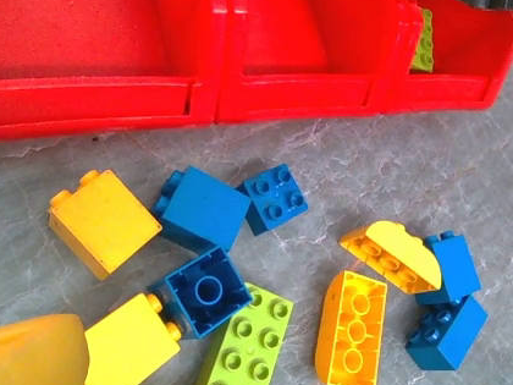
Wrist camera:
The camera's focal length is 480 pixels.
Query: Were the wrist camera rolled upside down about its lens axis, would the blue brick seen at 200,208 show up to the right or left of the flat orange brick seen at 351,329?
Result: right
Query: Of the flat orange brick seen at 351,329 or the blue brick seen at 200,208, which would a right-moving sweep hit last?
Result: the flat orange brick
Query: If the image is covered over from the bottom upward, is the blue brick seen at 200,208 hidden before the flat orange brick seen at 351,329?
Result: no
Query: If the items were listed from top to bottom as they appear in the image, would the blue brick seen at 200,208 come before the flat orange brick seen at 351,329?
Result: yes
